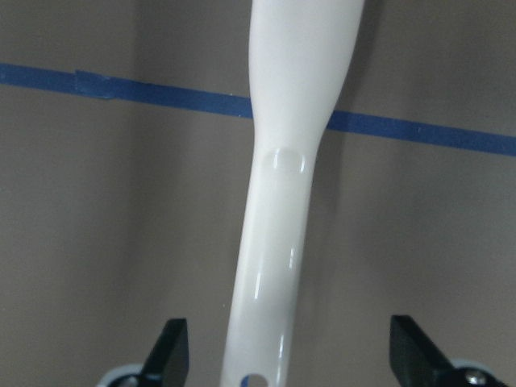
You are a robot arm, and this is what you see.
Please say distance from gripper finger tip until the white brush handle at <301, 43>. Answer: 4.5in
